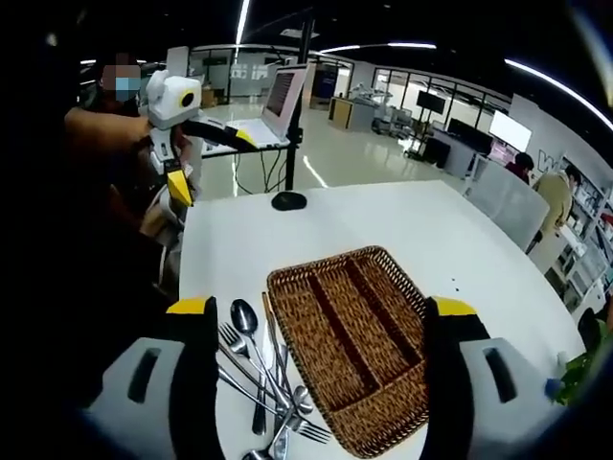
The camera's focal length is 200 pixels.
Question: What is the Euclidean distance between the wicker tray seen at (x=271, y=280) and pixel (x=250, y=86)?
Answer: approx. 663.0 cm

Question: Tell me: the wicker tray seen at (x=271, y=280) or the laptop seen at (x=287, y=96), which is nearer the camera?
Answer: the wicker tray

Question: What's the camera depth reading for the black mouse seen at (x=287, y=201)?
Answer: approx. 56.3 cm

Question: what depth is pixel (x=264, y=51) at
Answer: approx. 468.0 cm

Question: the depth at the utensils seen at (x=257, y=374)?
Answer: approx. 22.6 cm

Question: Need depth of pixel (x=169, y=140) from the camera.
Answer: approx. 21.0 cm

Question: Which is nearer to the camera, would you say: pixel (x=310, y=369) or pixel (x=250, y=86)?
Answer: pixel (x=310, y=369)

